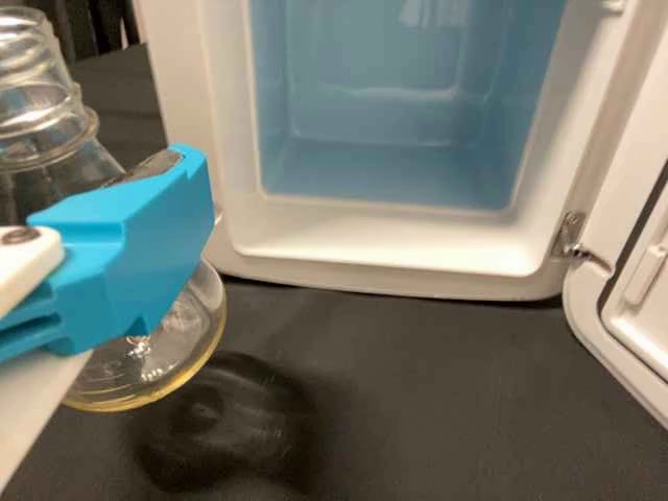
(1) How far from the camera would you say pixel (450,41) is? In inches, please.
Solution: Approximately 16.2 inches
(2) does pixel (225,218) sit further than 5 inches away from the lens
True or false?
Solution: True
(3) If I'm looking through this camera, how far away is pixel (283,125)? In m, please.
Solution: Approximately 0.445 metres
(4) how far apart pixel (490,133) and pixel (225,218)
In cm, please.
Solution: Approximately 27.1 centimetres
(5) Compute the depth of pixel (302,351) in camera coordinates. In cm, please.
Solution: Approximately 28.6 centimetres
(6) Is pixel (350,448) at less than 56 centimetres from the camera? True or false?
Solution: True
